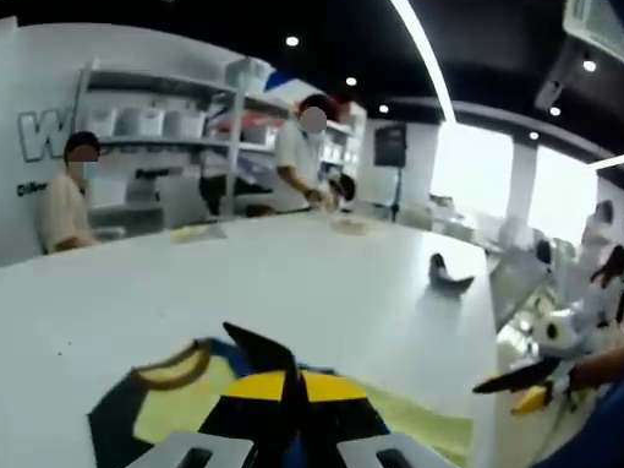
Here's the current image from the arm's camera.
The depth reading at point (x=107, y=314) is thirty-nine centimetres.
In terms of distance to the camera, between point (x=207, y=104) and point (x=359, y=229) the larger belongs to point (x=207, y=104).
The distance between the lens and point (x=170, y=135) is one hundred ninety-six centimetres.
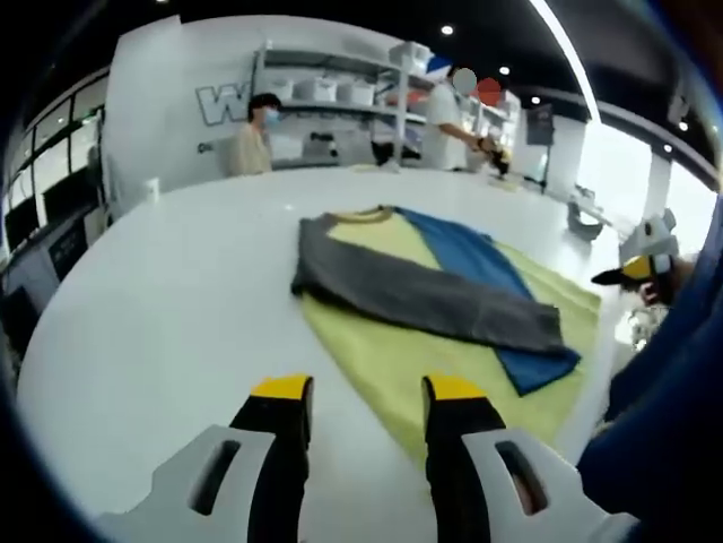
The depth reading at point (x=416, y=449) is eleven centimetres.
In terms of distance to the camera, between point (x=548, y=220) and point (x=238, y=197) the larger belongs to point (x=548, y=220).
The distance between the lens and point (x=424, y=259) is thirty-one centimetres.
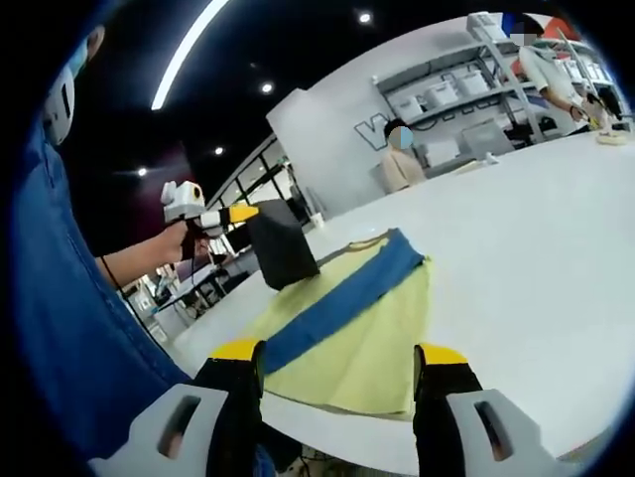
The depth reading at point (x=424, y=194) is seventy-eight centimetres.
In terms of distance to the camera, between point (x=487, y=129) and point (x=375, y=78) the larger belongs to point (x=375, y=78).
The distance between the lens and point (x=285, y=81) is two hundred forty-seven centimetres.
